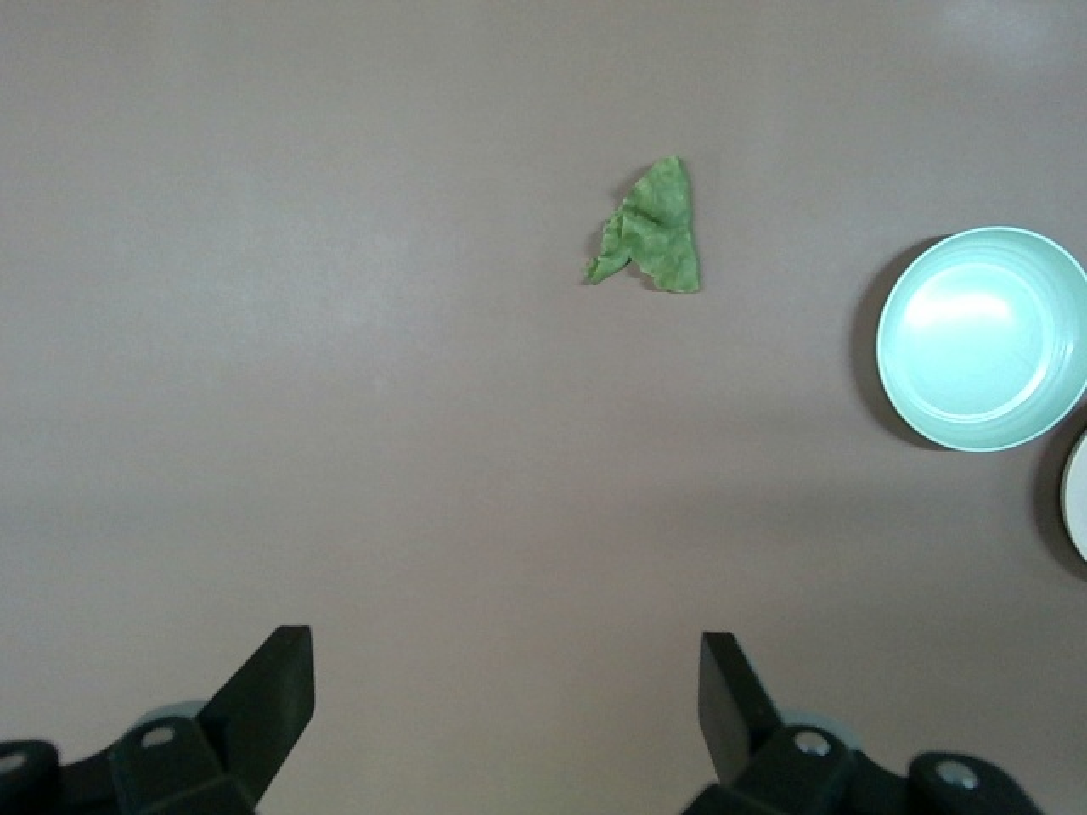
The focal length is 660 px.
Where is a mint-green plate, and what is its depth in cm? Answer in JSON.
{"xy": [982, 323], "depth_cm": 59.5}
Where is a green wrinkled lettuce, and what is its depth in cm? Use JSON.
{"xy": [647, 233], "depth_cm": 57.1}
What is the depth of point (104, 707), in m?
0.64
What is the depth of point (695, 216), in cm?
59.0
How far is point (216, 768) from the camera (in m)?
0.10
